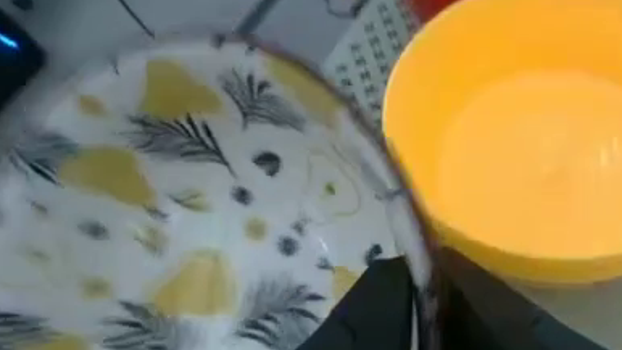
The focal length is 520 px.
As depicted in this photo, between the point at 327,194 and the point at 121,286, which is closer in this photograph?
the point at 327,194

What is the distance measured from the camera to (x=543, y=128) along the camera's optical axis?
0.689 feet

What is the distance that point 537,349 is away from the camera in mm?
61

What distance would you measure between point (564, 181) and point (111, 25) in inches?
85.73

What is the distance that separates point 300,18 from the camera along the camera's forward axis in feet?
5.798

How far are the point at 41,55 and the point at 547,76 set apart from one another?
2259mm

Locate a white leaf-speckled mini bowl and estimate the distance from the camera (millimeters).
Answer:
[168, 228], 176 millimeters

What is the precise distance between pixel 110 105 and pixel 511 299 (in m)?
0.131

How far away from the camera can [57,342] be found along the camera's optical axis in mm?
167

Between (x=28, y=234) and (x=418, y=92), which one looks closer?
(x=28, y=234)

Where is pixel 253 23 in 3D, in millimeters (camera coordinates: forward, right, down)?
(1839, -194, -526)

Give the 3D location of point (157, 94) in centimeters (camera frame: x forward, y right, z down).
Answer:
(15.8, -4.5, -2.4)

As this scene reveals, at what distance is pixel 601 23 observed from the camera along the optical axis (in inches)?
7.67

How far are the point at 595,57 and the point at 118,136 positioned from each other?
0.600ft

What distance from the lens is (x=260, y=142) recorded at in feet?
0.508

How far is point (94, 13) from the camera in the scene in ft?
7.162

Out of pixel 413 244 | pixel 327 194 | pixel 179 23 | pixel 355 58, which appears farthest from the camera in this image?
pixel 179 23

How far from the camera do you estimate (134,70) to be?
155 millimetres
